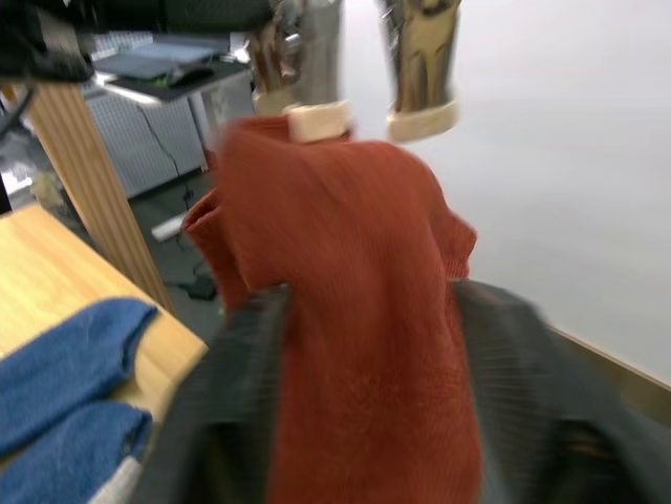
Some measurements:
### Ranking the surface at [86, 418] and the hanging rust red knit sock at [356, 316] by distance from the camera, which comes out farther? Answer in a sentence.
Of the surface at [86, 418] and the hanging rust red knit sock at [356, 316], the one sitting further away is the surface at [86, 418].

### Which is nearer in depth, the surface at [467, 248] or the surface at [195, 69]? Answer in a sentence.
From the camera's viewpoint, the closer of the surface at [467, 248] and the surface at [195, 69] is the surface at [467, 248].

### What's the distance from my viewpoint to the surface at [348, 360]? No need to be exact. Answer in a sentence.
Seen from the camera, the surface at [348, 360] lies at a depth of 10 cm.

### Estimate the camera's range to the surface at [307, 200]. No need to be exact. Answer in a sentence.
In this image, the depth of the surface at [307, 200] is roughly 10 cm.

